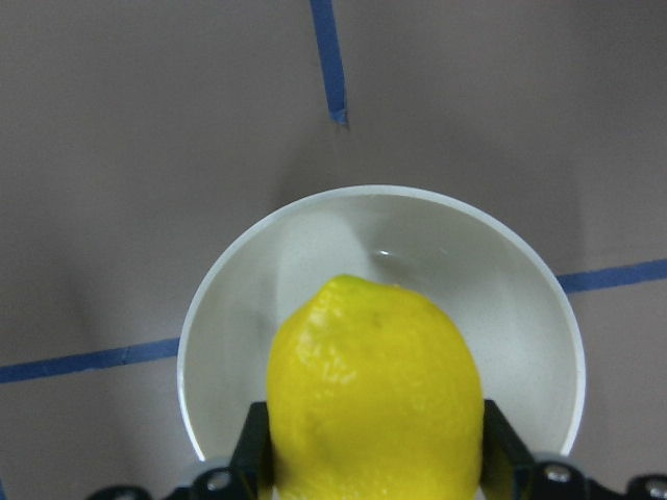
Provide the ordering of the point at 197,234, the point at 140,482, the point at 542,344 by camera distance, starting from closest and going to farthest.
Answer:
the point at 542,344 < the point at 197,234 < the point at 140,482

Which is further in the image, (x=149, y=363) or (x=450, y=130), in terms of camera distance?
(x=149, y=363)

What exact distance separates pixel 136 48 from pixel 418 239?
16.5 cm

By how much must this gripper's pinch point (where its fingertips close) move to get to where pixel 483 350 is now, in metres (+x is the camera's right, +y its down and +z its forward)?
(0.059, -0.009, 0.074)

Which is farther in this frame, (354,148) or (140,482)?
(140,482)

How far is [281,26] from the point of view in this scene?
0.227 metres

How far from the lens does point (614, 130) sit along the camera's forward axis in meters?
0.224

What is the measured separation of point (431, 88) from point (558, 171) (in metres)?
0.071

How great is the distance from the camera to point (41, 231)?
0.255 m

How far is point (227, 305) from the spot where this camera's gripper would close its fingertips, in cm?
7.9

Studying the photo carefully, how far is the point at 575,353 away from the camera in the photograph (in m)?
0.173

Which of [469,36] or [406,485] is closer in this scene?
[406,485]

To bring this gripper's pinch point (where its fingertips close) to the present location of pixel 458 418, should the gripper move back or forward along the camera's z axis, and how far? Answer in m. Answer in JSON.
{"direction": "back", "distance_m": 0.028}

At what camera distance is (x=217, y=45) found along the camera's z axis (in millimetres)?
230

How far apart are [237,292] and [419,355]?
0.328ft

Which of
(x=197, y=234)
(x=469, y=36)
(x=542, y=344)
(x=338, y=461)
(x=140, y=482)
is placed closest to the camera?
(x=338, y=461)

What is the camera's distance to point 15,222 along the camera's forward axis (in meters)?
0.255

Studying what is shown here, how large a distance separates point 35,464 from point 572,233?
32.2cm

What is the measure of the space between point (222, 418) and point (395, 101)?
0.161 m

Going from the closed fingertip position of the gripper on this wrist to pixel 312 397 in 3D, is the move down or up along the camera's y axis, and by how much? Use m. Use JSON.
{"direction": "up", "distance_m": 0.019}

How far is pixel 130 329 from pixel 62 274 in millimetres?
47

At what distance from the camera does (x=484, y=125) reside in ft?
0.747

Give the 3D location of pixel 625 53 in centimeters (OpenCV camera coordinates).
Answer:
(13.1, -8.9, 21.7)

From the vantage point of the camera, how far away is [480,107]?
226mm

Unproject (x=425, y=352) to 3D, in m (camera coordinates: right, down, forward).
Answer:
(0.025, 0.028, 0.133)

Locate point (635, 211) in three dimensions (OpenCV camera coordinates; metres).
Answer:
(0.142, -0.018, 0.230)

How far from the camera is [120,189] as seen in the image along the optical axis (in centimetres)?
24.7
